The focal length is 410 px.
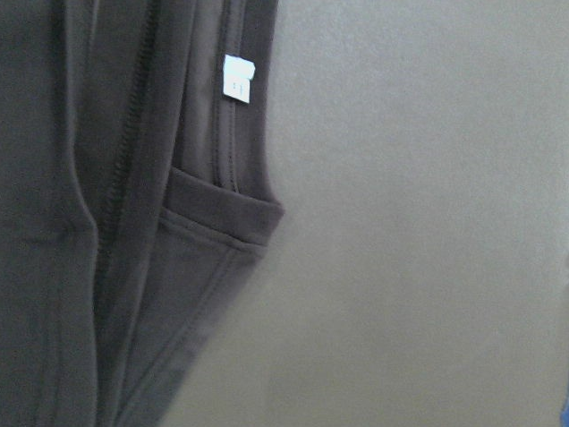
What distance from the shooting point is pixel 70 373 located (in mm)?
155

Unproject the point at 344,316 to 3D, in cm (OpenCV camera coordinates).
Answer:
(2.7, 4.6, 18.5)

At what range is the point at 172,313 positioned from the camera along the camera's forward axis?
0.17 metres

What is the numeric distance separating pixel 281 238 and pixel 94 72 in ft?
0.34

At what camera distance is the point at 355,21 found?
0.20 metres

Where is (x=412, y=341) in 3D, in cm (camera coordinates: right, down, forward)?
(5.9, 5.9, 19.1)

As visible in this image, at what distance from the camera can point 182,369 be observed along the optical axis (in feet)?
0.54

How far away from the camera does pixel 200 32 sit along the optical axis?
7.09 inches

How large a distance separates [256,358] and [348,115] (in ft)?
0.38

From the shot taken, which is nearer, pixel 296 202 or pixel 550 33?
pixel 296 202

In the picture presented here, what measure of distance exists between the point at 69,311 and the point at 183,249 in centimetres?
4.8

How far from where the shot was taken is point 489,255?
0.669 feet

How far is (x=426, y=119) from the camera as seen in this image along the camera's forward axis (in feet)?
0.67

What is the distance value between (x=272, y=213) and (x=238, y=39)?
0.08 m

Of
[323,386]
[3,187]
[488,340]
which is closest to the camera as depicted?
[3,187]

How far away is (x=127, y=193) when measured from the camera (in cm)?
16.7

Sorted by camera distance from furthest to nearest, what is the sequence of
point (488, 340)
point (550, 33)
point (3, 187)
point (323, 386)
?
point (550, 33) → point (488, 340) → point (323, 386) → point (3, 187)

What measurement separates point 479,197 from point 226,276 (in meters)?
0.13

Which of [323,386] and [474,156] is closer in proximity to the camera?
[323,386]

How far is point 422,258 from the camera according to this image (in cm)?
19.6

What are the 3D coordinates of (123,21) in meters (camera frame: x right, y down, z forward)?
(-0.068, -0.080, 0.173)

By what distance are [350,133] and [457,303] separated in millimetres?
96
